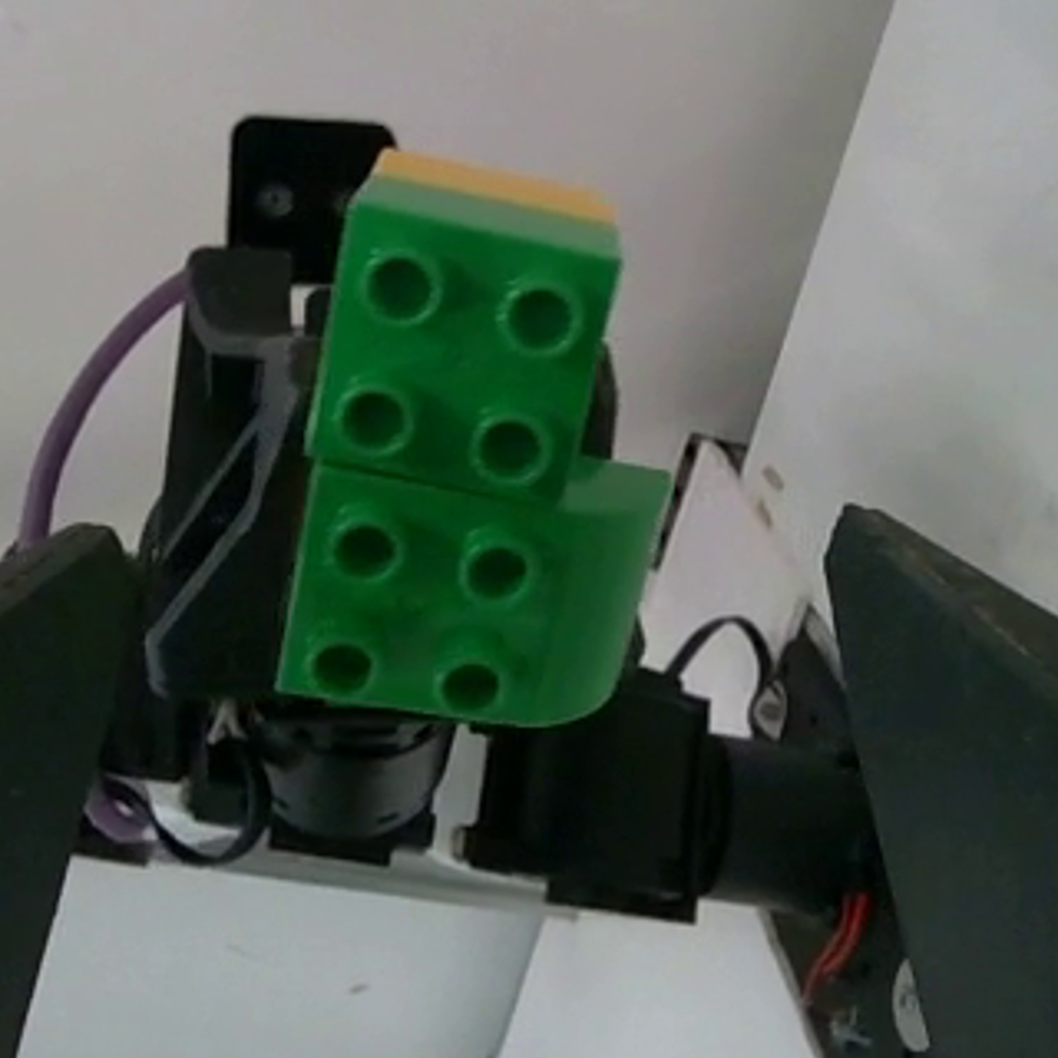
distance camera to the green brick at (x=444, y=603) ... 155 millimetres
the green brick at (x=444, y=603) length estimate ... 42 millimetres
